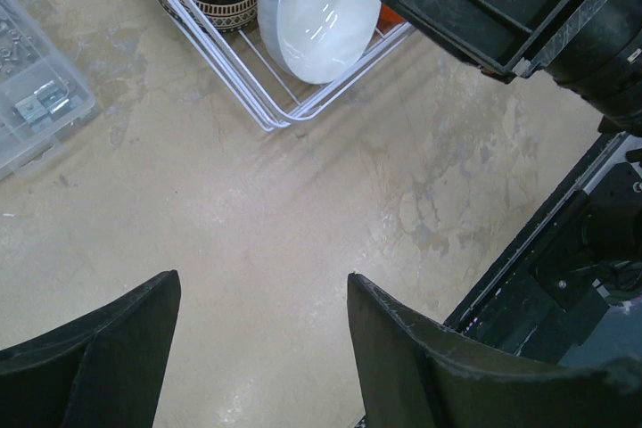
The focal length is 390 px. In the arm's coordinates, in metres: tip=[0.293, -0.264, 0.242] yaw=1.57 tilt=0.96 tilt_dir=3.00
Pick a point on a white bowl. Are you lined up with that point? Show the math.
White bowl: at (316, 31)
Spot straight below the gripper: (223, 264)
Gap right in the image ≈ 0.071 m
Gap up in the image ≈ 0.202 m
Image right, in the arm's axes = (cos(yaw), sin(yaw)) = (cos(1.57), sin(1.57)) = (0.001, 1.000)
Image up, in the arm's axes = (-sin(yaw), cos(yaw)) = (-1.000, 0.001)
Move = gap right · image right + gap up · image up = 0.071 · (0.001, 1.000) + 0.202 · (-1.000, 0.001) = (-0.202, 0.071) m
Goal = tip + move = (0.293, -0.264) + (-0.202, 0.071) = (0.091, -0.193) m
Distance to move = √((-0.202)² + 0.071²) = 0.214 m
Lined up (within 0.02 m)? 0.214 ≥ 0.02, so no
